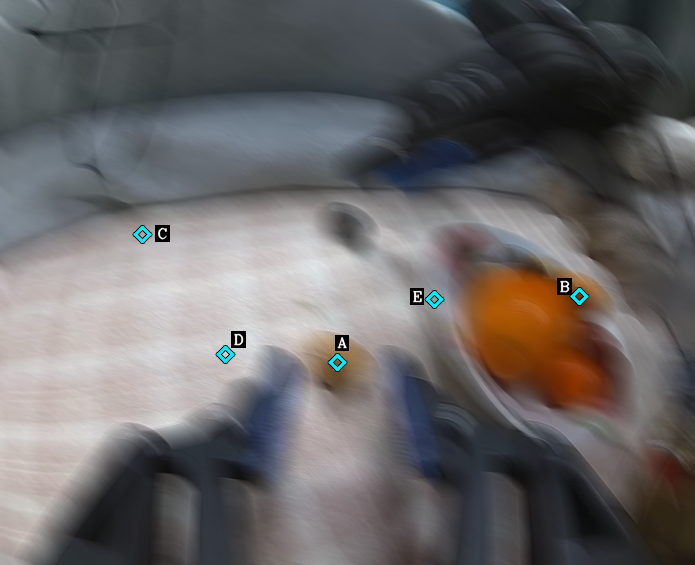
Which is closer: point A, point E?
Point A

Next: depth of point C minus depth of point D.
3.4 centimetres

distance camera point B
17.9 centimetres

